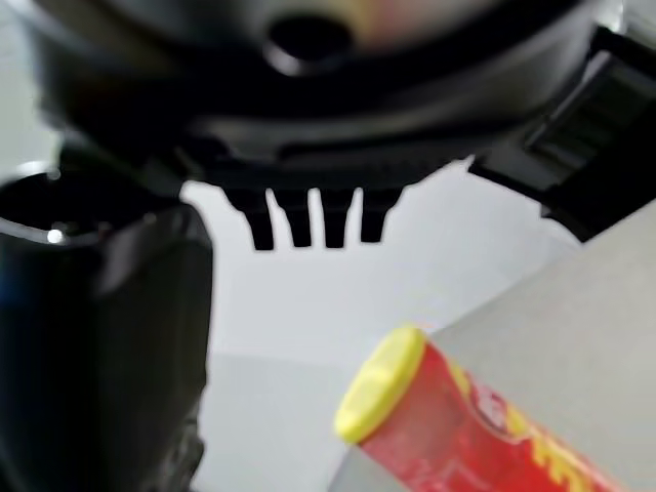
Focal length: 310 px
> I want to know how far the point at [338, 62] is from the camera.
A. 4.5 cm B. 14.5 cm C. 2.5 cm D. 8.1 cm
A.
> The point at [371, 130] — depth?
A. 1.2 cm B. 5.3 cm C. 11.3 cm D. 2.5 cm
B.
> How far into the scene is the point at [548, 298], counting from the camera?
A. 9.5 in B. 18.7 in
B.
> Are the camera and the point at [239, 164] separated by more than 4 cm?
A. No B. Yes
B.
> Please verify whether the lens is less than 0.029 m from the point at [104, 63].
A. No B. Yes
A.
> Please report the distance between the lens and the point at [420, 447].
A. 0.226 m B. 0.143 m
B.
